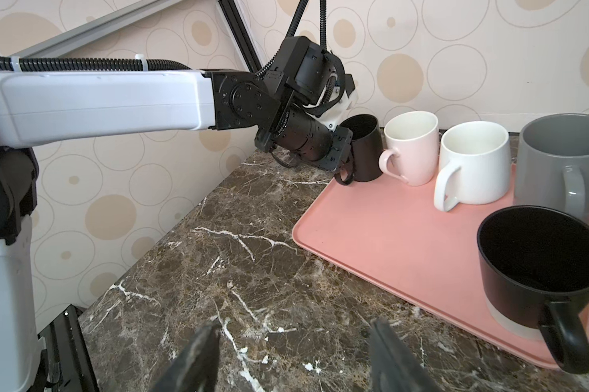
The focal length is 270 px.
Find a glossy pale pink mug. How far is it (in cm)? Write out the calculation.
Location: (408, 148)
Opposite edges: (405, 181), (416, 111)
Span in pixels = sqrt((416 - 405)^2 + (181 - 111)^2) = 71 px
Real span: about 11.4 cm
Depth = focal length * real span / span in pixels = 270 * 11.4 / 71 = 43.4 cm
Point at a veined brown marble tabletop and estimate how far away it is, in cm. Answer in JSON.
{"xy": [242, 277], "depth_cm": 47.8}
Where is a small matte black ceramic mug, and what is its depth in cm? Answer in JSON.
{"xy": [362, 148], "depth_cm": 48.8}
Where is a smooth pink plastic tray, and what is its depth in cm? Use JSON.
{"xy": [388, 236], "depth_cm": 42.1}
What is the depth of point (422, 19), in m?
0.502
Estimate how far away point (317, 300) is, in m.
0.393
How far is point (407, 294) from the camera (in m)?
0.347
